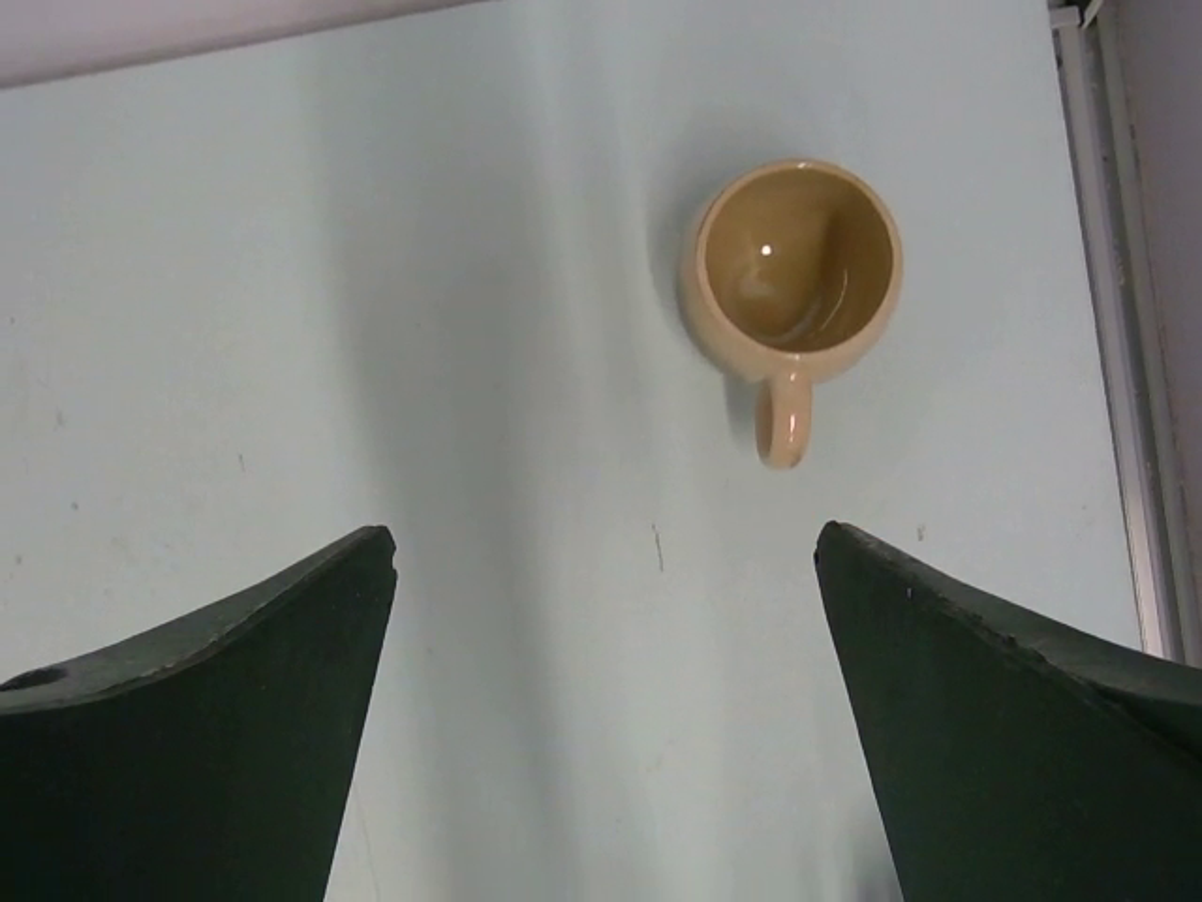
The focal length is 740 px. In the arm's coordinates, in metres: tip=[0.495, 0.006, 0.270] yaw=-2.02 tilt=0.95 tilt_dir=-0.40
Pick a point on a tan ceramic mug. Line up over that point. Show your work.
Tan ceramic mug: pixel (791, 267)
Going straight down, the gripper lands at: (646, 515)
Error right in the picture ≈ 0.077 m
Error up in the picture ≈ 0.127 m
Picture right, in the arm's axes = (cos(yaw), sin(yaw)) = (cos(-2.02), sin(-2.02)) = (-0.434, -0.901)
Picture up, in the arm's axes = (-sin(yaw), cos(yaw)) = (0.901, -0.434)
Move = error right × picture right + error up × picture up = 0.077 × (-0.434, -0.901) + 0.127 × (0.901, -0.434) = (0.081, -0.124) m
Goal = tip + move = (0.495, 0.006) + (0.081, -0.124) = (0.576, -0.118) m
Distance to move = √(0.081² + (-0.124)²) = 0.148 m
Lined up to begin with (within 0.02 m)? 0.148 ≥ 0.02, so no
